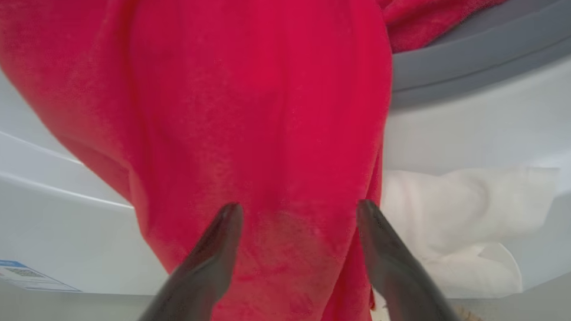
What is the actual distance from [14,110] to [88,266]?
174mm

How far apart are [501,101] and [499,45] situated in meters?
0.032

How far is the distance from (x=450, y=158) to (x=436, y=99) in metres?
0.046

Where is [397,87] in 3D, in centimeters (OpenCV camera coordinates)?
(4.5, -3.0, 11.4)

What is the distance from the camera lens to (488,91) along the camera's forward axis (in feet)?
0.369

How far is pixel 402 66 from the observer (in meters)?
0.112

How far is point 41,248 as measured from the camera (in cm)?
22.5

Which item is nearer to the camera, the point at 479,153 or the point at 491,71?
the point at 491,71

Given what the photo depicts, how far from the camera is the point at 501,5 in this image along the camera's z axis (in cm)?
10.5

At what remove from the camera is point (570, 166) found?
0.131 m

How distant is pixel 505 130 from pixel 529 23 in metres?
0.056

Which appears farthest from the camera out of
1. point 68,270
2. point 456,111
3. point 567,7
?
point 68,270

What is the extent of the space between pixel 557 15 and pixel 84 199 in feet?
0.753

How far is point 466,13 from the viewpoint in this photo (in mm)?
112

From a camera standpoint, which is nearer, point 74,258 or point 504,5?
point 504,5

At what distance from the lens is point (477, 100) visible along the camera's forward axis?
117 millimetres

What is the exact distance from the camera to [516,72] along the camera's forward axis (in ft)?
0.331

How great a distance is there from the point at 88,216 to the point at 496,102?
0.227 metres

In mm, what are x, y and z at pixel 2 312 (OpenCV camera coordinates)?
(-327, 176, 337)

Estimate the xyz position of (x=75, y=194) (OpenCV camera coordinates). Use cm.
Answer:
(-11.7, 1.9, 16.7)

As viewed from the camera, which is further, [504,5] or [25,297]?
[25,297]

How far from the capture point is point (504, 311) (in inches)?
14.03

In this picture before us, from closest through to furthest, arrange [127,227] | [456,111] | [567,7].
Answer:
[567,7], [456,111], [127,227]
